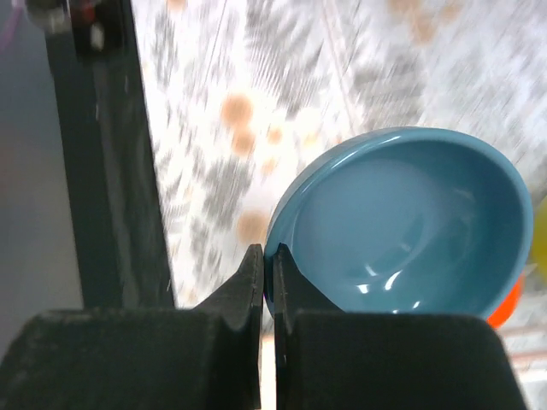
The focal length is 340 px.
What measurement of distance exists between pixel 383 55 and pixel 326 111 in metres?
0.10

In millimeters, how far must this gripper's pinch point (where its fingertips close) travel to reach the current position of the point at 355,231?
48

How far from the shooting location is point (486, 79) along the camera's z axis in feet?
1.25

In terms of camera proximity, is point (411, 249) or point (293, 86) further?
point (293, 86)

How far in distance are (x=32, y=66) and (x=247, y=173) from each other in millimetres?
334

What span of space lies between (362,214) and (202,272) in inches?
11.11

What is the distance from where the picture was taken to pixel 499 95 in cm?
37.9

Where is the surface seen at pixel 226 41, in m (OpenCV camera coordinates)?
(-0.059, -0.210, 0.418)

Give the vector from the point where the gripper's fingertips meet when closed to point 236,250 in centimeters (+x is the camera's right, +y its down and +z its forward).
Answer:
(-4.3, 3.1, 25.4)

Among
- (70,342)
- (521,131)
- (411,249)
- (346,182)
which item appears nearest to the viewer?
(70,342)

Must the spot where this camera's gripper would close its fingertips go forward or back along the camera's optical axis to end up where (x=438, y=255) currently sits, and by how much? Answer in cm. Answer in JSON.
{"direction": "forward", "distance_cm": 2.5}

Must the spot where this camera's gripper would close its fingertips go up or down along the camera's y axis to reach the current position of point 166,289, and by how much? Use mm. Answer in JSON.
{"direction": "down", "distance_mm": 80}

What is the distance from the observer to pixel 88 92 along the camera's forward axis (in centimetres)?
43.6

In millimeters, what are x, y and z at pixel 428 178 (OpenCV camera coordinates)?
(72, -14, 156)

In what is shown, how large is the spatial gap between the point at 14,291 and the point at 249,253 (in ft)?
1.50

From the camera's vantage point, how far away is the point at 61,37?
1.460 ft

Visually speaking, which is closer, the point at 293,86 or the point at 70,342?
the point at 70,342

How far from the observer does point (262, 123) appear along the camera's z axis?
0.41 m

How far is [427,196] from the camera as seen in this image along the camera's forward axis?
16.2 cm

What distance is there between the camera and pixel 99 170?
1.405 ft

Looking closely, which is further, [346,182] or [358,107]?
[358,107]

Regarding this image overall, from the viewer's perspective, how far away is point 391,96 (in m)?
0.39

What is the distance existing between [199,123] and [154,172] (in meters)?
0.08

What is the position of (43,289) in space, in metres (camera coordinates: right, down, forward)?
(-0.298, 0.104, 0.429)

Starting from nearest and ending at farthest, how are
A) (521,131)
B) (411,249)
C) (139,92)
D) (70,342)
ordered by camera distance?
(70,342)
(411,249)
(521,131)
(139,92)

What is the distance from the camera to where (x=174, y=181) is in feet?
1.36

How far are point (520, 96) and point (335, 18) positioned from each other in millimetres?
231
